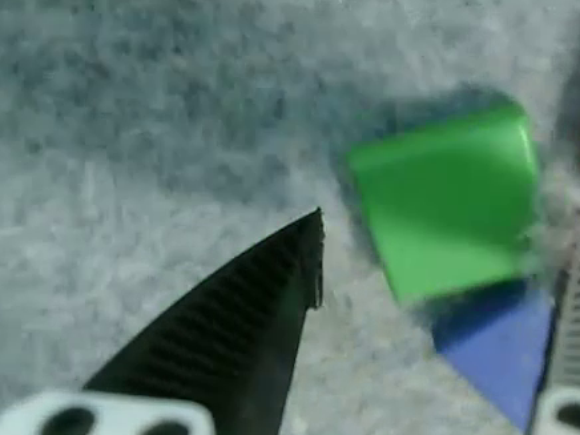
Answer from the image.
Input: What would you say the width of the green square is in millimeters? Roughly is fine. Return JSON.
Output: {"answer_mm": 33}
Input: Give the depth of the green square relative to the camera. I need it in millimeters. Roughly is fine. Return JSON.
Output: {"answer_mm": 114}
